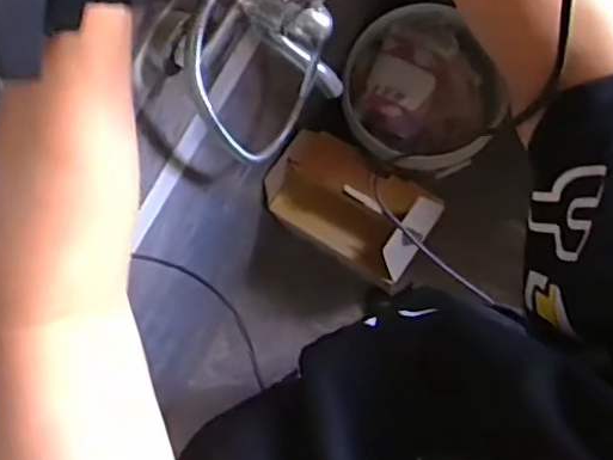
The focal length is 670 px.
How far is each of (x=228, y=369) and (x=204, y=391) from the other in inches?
3.08

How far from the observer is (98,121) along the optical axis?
1.003 ft

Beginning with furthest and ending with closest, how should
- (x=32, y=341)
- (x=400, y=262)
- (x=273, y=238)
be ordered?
(x=273, y=238), (x=400, y=262), (x=32, y=341)

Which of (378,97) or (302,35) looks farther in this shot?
(378,97)

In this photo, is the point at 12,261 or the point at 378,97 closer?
the point at 12,261

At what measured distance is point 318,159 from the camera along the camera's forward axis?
4.485 feet

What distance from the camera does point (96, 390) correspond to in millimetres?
314

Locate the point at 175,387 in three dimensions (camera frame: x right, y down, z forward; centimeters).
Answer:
(-32.0, 38.4, 163.6)

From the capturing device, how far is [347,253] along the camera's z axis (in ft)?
4.325

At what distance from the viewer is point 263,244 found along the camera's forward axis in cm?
157.2

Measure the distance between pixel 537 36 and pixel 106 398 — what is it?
0.279m

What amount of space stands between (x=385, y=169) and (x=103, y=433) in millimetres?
1153

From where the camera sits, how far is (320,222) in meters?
1.335

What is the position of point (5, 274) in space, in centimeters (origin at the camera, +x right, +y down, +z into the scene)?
(-14.1, 2.1, 31.4)

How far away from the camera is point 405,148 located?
4.228ft

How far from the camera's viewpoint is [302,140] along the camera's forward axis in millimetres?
1369

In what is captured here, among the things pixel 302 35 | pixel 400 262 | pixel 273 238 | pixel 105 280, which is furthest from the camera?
pixel 273 238

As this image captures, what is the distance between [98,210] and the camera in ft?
1.060

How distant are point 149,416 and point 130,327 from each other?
51mm

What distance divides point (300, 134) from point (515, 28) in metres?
1.025

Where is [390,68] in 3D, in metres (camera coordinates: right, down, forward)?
(0.162, -0.313, 1.302)

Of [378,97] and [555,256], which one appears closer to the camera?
[555,256]

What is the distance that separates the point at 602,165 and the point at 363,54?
1.063 meters
